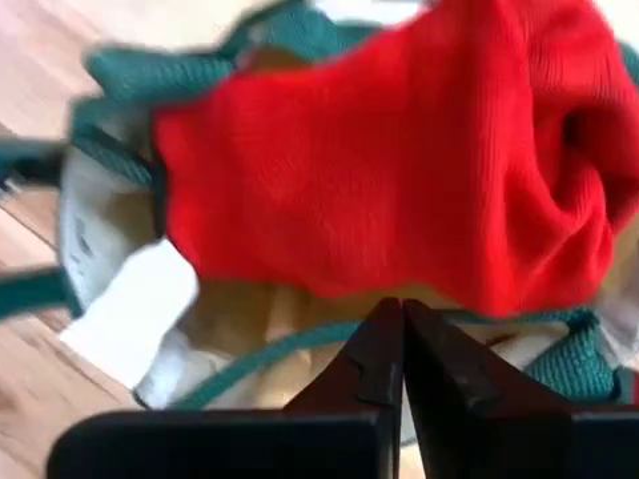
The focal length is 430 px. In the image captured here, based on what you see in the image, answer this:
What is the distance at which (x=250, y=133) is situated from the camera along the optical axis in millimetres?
104

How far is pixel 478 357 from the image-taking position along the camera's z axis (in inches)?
2.75

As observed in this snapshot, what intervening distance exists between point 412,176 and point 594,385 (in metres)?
0.076

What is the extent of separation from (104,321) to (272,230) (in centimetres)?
4.8

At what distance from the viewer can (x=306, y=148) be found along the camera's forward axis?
101mm

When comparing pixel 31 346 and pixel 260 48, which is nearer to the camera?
pixel 260 48

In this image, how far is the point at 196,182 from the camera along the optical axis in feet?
0.373

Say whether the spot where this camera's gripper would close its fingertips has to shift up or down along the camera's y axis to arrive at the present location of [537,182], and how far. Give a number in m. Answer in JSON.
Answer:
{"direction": "up", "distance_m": 0.031}

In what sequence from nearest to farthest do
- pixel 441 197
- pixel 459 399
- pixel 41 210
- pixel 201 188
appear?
pixel 459 399 < pixel 441 197 < pixel 201 188 < pixel 41 210

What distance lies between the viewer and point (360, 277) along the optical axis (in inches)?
4.16

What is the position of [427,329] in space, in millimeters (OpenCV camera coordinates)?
(22, 18, 83)

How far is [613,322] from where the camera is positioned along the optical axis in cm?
11.2

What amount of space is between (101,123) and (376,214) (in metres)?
0.077

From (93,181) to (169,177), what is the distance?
2.0 cm

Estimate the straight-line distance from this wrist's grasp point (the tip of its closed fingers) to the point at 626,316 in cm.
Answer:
6.3

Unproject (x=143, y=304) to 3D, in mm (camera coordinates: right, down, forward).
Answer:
(-45, 17, 118)

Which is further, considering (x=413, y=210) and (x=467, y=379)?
(x=413, y=210)

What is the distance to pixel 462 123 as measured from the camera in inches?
3.41

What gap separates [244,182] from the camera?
0.353ft

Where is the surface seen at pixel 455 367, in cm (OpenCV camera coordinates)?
(2.2, 2.0, 6.6)

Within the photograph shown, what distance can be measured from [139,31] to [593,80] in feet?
0.824

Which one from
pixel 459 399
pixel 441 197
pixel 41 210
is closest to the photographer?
pixel 459 399

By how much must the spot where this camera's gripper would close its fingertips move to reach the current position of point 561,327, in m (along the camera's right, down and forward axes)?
(0.046, 0.006, 0.007)

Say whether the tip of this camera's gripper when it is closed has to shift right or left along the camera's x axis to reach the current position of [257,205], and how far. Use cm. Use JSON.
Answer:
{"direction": "left", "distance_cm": 3.8}

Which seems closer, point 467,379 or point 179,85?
point 467,379

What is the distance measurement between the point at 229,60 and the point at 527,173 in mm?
78

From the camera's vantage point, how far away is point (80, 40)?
26.5 cm
